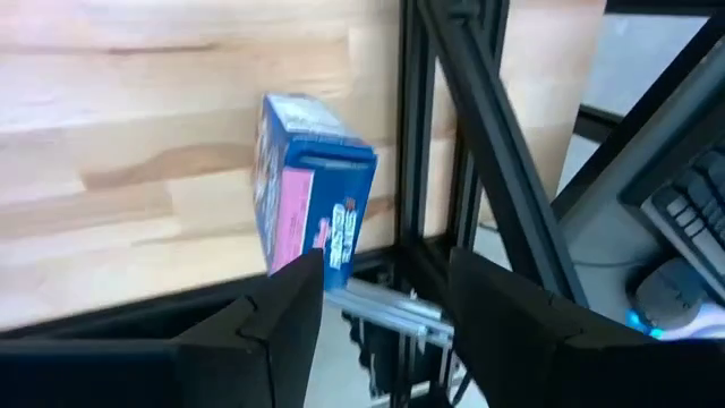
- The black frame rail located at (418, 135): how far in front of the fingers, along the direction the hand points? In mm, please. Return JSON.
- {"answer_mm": 188}
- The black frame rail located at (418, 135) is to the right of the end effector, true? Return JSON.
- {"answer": true}
